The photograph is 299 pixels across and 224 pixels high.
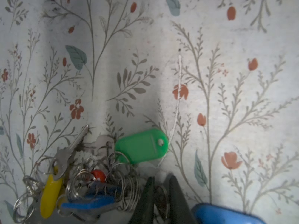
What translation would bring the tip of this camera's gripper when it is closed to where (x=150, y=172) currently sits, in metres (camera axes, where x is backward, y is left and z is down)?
(-0.010, 0.006, -0.004)

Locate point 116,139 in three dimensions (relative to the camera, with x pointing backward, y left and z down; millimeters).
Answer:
(-116, 29, 23)

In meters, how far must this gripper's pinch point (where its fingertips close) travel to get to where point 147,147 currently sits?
0.027

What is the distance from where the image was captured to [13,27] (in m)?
0.173

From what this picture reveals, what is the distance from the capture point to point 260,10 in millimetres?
76

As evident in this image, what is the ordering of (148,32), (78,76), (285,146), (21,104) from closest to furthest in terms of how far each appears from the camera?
(285,146) < (148,32) < (78,76) < (21,104)

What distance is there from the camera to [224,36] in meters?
0.083

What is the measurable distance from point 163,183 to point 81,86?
11.4 cm

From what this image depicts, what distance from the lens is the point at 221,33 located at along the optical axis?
0.084 metres

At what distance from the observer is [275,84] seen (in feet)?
0.237

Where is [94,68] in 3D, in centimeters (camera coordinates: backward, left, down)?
(-12.6, 5.2, -3.9)

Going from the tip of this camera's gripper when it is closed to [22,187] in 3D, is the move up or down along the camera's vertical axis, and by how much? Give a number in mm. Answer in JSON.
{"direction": "down", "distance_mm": 33}

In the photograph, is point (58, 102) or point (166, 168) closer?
point (166, 168)

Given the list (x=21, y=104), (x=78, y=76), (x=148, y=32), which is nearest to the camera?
(x=148, y=32)

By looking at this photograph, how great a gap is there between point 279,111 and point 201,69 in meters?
0.054

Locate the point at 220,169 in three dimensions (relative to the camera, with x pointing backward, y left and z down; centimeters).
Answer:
(-8.4, -5.0, 3.8)

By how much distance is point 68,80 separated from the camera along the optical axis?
0.453 feet

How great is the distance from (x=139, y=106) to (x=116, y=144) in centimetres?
3.7

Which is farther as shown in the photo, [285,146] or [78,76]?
[78,76]

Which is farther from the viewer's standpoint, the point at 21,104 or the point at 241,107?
the point at 21,104

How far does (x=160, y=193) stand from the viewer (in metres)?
0.100

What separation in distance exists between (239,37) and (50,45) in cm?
18.2

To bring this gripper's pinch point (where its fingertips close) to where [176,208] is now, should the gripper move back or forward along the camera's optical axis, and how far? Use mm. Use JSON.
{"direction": "back", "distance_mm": 29}

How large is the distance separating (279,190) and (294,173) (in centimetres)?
1.3

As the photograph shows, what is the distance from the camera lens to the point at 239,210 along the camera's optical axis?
8.0cm

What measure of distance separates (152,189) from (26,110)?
0.174 m

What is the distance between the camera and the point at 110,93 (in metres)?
0.119
